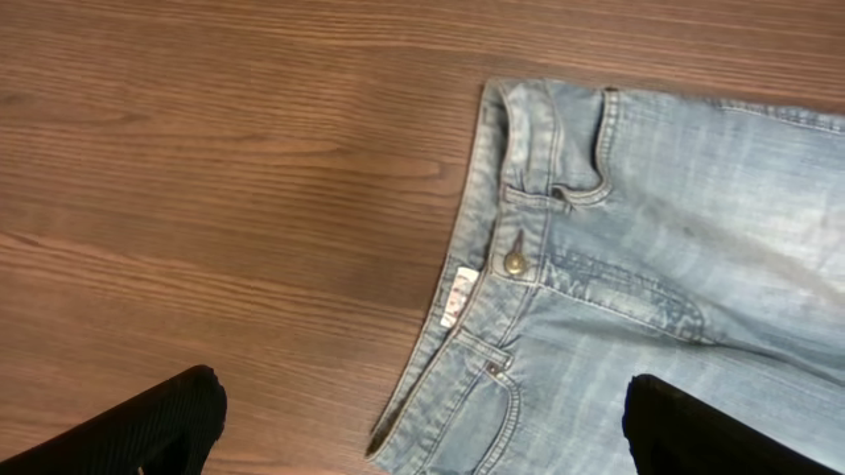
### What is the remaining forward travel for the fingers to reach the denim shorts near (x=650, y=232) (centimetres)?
roughly 23 cm

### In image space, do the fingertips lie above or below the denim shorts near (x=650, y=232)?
below

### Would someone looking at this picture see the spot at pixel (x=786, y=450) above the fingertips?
no

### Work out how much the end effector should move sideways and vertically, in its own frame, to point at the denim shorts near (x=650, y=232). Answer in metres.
right by 0.18 m, down by 0.07 m

